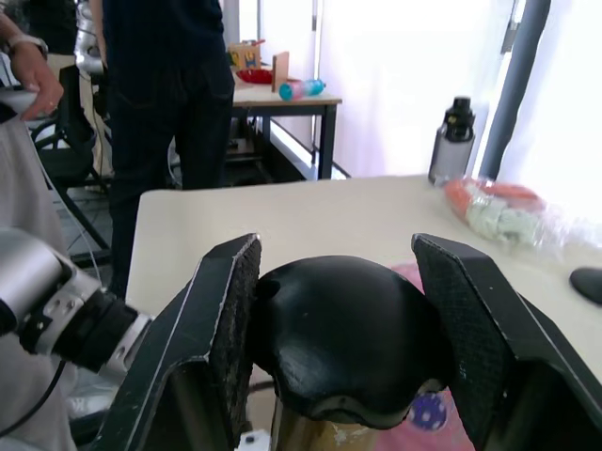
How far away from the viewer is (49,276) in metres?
0.30

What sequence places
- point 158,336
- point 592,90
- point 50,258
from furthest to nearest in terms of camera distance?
point 592,90
point 50,258
point 158,336

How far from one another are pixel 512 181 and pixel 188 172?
1.03 m

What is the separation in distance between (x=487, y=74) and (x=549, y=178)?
13.42 inches

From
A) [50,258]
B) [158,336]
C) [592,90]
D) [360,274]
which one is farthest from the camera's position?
[592,90]

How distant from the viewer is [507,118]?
94.2 cm

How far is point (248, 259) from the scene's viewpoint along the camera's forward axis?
8.5 cm

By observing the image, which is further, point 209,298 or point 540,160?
point 540,160

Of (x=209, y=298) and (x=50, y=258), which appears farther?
(x=50, y=258)

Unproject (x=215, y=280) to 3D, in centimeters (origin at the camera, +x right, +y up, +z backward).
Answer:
(-1.6, -1.1, -7.1)

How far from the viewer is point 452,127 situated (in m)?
0.83

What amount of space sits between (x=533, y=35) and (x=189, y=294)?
1084mm

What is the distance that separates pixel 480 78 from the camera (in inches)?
40.66

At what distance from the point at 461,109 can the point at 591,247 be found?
0.38m

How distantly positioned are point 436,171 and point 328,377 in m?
0.90

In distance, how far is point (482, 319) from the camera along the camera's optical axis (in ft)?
0.21

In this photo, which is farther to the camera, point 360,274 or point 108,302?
point 108,302

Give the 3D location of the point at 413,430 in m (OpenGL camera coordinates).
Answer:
(0.074, -0.136, -0.237)

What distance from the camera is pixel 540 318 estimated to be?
6.2cm

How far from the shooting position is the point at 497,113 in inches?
37.88

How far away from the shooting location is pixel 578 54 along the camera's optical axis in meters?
0.79

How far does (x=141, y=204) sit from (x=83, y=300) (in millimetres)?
506

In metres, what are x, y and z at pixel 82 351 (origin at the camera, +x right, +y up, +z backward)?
(-0.175, -0.105, -0.297)
